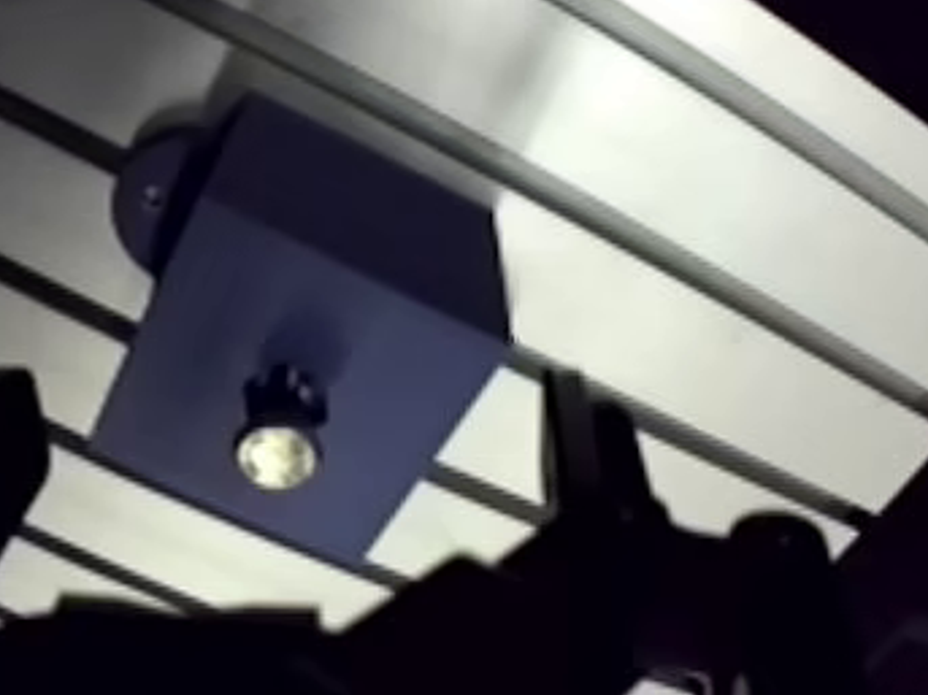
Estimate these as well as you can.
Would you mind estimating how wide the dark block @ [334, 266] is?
About 2.9 inches.
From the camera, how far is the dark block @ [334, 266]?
About 8.4 inches.
